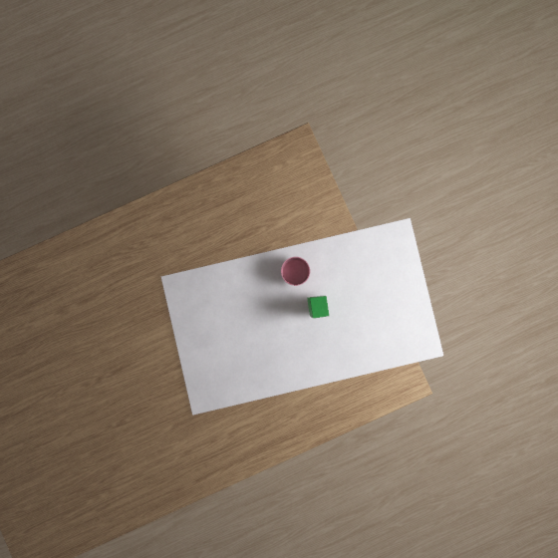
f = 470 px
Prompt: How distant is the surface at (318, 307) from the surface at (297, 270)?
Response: roughly 13.0 cm

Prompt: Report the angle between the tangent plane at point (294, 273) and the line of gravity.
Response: roughly 90°

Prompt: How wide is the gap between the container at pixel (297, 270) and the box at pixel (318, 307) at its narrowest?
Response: roughly 3.3 cm

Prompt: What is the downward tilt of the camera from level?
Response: roughly 88°

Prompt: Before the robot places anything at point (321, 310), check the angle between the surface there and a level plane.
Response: roughly 0°

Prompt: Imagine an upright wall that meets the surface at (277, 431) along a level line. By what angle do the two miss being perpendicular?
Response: roughly 0°

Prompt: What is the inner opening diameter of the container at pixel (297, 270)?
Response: roughly 6.1 cm

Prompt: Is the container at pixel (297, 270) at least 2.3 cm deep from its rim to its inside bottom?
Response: yes

